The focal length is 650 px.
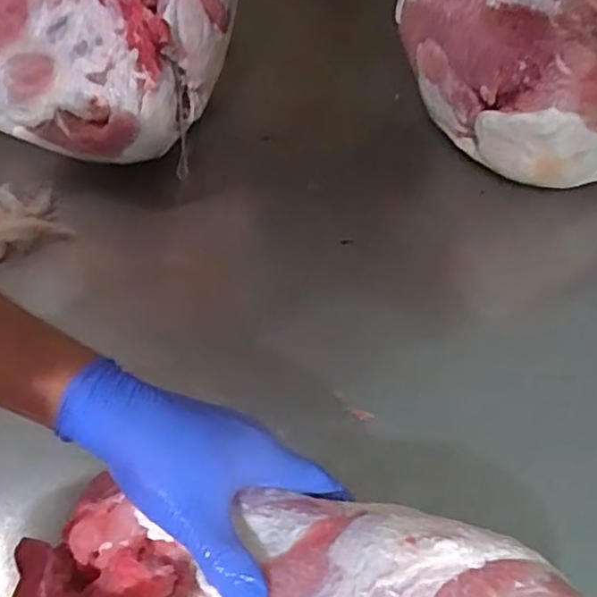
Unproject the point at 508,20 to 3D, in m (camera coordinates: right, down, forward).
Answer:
(0.207, -0.266, 0.673)

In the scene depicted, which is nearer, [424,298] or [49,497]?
[49,497]

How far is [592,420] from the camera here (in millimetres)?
948

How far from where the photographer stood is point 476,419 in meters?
1.005

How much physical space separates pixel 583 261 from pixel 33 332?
0.725m

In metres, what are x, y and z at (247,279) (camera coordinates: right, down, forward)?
(-0.064, -0.021, 0.859)

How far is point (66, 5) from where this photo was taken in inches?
29.42

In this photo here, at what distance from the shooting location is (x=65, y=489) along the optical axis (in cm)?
56.9

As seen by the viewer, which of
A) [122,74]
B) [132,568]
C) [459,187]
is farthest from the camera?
[459,187]

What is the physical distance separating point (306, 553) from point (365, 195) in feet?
2.180

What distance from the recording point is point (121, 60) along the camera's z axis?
0.737 metres

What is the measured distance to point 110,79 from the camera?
0.747m

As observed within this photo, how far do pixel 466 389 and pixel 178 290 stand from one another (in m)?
0.455

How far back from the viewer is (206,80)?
835 mm

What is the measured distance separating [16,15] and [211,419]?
0.568 meters

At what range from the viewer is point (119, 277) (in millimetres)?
910

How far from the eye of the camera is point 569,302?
0.892m

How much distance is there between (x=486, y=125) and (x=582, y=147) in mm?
101

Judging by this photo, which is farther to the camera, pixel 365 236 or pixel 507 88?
pixel 365 236

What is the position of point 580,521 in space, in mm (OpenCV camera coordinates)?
(453, 355, 973)

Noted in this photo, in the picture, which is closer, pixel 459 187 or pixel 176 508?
pixel 176 508

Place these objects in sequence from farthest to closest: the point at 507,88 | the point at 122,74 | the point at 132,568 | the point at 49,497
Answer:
the point at 122,74, the point at 507,88, the point at 49,497, the point at 132,568
